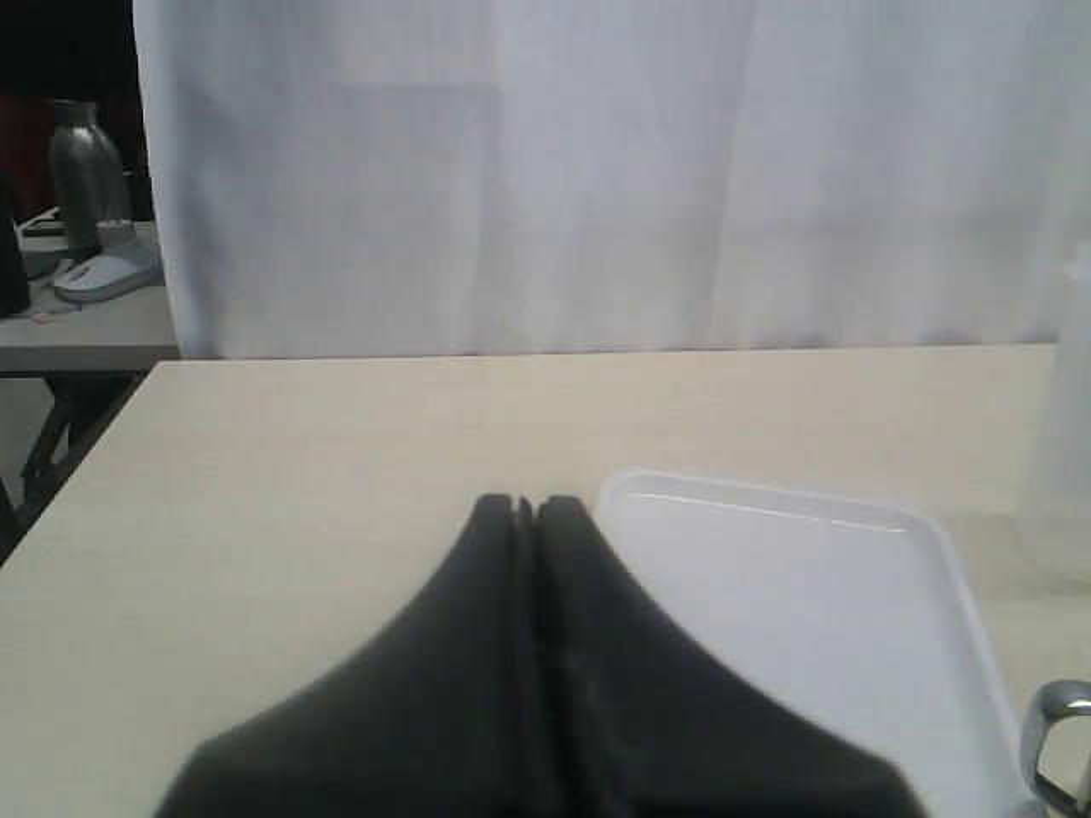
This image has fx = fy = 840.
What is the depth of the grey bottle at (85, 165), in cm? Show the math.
Physical size: about 16.6 cm
Edge pixels: (73, 100), (97, 222)
Apparent size = sqrt((97 - 73)^2 + (222 - 100)^2) = 124 px
Distance from the camera = focal length * physical size / apparent size = 840 * 16.6 / 124 = 112.5 cm
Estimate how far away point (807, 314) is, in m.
0.717
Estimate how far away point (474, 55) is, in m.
0.598
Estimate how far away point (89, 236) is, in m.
1.219
